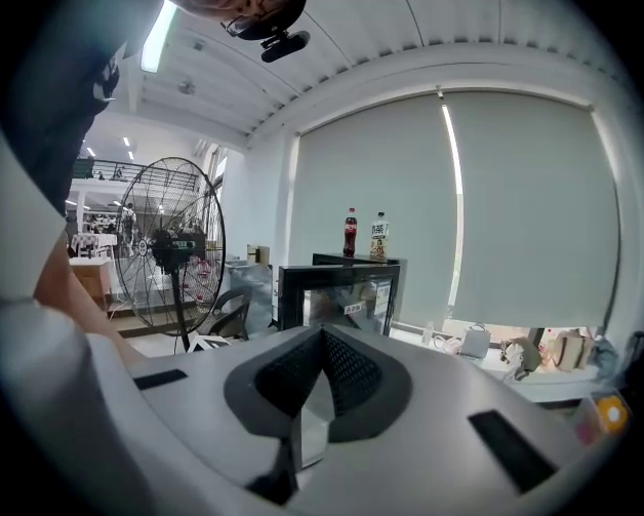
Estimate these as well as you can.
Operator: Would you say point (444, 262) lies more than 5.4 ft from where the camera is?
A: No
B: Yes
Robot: A
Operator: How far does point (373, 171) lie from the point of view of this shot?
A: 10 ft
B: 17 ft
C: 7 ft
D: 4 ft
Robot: D
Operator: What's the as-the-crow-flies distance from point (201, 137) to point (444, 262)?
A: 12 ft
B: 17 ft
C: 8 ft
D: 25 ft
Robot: A
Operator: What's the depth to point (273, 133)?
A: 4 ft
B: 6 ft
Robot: B
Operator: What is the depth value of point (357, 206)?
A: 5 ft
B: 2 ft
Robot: A
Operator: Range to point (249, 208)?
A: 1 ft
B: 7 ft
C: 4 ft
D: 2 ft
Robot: B
